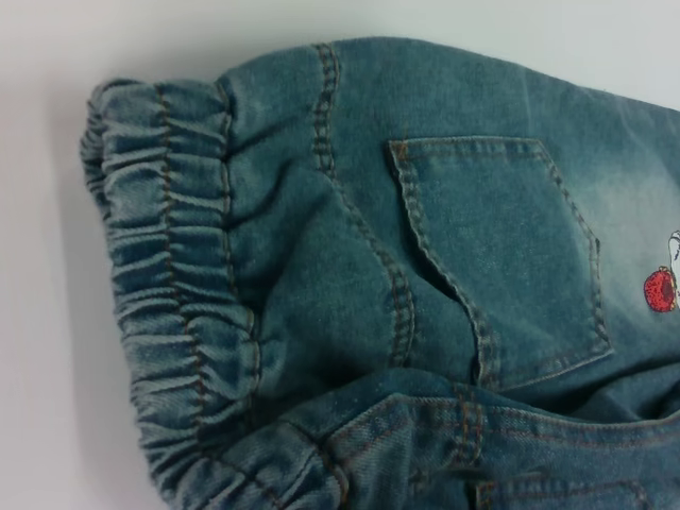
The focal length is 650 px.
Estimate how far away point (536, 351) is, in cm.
27.0
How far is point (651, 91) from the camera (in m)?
0.430
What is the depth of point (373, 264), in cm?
21.9
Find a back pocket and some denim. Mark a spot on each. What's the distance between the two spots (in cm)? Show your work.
Back pocket: at (496, 223), depth ≈ 29.1 cm
Denim: at (388, 249), depth ≈ 23.9 cm
Gap in the image plane ≈ 5.4 cm
Depth gap = 29.1 - 23.9 = 5.2 cm
Distance = √(gap in the image plane² + depth gap²) = √(5.4² + 5.2²) = 7.5 cm
